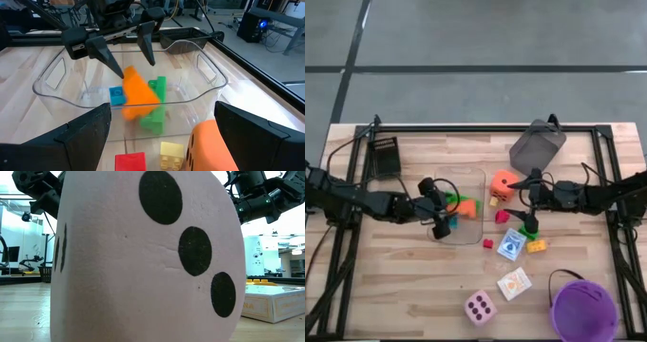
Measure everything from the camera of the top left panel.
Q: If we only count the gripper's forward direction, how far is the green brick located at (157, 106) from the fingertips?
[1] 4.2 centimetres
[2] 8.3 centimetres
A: [2]
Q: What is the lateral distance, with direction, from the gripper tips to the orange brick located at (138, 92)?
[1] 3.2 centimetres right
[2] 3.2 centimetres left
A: [2]
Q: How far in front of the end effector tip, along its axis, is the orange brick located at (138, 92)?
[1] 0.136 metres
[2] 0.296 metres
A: [1]
